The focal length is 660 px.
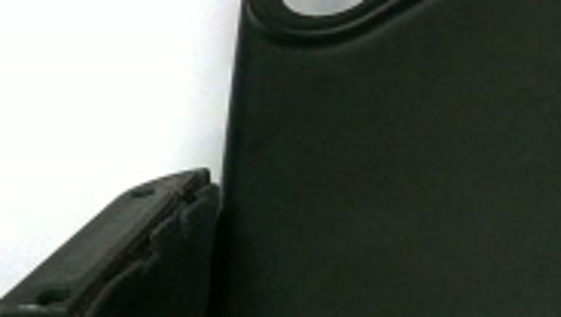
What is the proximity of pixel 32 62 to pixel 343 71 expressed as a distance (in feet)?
0.319

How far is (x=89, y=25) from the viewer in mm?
168

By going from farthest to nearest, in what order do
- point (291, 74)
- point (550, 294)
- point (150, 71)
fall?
point (150, 71), point (291, 74), point (550, 294)

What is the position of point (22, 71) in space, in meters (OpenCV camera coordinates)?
(-0.057, -0.020, 0.165)

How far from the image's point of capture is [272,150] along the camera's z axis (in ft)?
0.300

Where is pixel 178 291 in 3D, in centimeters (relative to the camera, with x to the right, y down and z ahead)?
(-1.2, 1.6, 8.1)

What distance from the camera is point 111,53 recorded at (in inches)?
6.39

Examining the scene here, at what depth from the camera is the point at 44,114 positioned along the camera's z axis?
0.520ft

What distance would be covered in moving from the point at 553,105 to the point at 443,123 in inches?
0.59

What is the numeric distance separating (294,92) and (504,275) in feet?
0.127

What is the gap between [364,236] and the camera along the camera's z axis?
82 millimetres

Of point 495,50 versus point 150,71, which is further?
point 150,71

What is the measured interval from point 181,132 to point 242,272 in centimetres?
6.7

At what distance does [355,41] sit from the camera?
0.096m

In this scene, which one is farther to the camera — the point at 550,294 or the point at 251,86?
the point at 251,86

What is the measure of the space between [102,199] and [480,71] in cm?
8.7

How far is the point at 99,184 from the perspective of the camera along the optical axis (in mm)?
146

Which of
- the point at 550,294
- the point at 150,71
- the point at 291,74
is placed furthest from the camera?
the point at 150,71

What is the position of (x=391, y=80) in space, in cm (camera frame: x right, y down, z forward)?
(1.6, -1.1, 9.2)

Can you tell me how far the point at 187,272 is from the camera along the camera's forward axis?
83 mm

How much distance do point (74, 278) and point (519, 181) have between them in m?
0.052

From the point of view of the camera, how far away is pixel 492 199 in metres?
0.080

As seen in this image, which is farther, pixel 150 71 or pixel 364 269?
pixel 150 71
